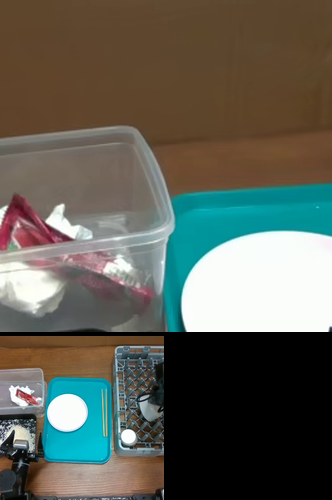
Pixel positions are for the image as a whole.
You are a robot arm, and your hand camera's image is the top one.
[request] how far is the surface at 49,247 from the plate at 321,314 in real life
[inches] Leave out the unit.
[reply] 8.3
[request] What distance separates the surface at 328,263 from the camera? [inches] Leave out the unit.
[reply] 13.9
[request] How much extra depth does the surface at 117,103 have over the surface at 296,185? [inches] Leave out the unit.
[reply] 3.4
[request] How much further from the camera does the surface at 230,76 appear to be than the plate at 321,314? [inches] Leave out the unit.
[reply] 11.6
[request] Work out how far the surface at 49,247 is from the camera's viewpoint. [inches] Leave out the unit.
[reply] 9.1
